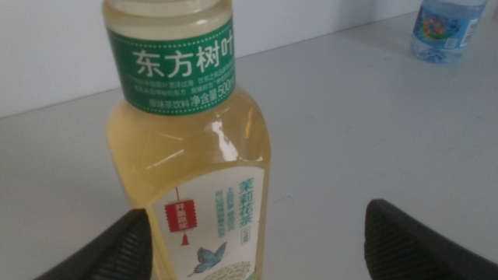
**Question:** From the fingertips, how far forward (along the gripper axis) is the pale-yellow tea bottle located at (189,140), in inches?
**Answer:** 1.4 in.

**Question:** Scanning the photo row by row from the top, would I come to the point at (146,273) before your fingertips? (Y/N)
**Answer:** N.

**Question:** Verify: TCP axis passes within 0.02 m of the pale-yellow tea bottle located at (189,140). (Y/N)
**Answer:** N.

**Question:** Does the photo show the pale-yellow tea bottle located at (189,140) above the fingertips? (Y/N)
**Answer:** Y.

